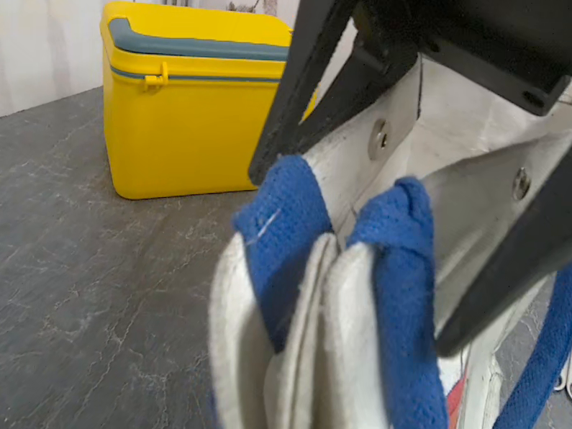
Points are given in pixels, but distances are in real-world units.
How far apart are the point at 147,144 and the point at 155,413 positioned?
0.202m

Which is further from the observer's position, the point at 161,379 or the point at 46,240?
the point at 46,240

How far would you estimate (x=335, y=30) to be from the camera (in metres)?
0.119

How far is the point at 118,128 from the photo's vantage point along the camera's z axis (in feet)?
1.300

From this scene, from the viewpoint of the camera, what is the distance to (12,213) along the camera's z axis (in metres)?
0.383

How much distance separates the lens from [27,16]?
52.8 centimetres

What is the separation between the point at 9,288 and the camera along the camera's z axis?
33.1 centimetres

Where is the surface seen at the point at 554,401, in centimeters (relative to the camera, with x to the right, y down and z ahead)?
(18.5, 11.7, 34.6)

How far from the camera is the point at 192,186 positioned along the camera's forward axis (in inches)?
17.34

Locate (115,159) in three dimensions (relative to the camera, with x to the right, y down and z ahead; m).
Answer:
(-0.144, -0.046, 0.411)

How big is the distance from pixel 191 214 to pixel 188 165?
0.043 meters

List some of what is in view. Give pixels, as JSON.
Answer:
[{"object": "blue handles", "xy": [411, 316]}]

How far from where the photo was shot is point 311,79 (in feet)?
0.403

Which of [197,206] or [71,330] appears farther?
[197,206]

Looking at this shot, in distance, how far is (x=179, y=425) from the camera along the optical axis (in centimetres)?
28.8

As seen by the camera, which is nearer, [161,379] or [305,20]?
[305,20]

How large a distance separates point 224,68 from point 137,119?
3.21 inches

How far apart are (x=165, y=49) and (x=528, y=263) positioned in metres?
0.346
